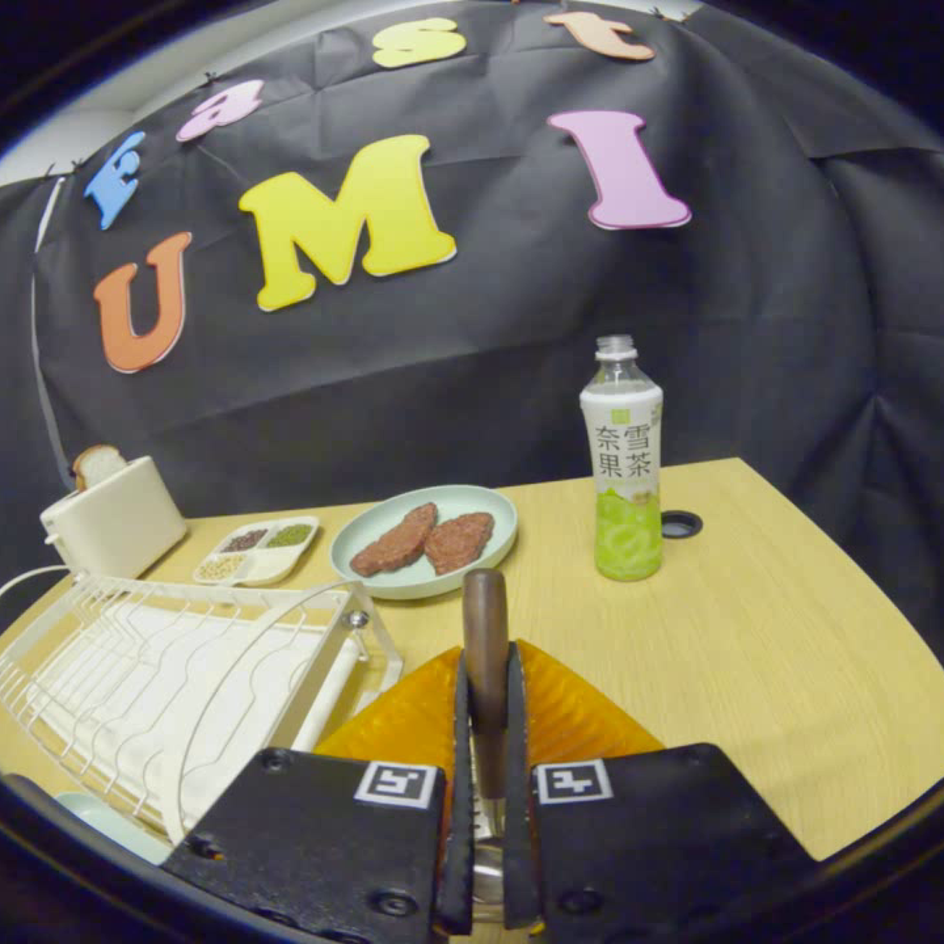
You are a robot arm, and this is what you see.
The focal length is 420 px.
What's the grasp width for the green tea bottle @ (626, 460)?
approx. 5.2 cm
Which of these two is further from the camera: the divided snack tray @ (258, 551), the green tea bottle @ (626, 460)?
the divided snack tray
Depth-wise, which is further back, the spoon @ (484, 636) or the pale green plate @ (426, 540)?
the pale green plate
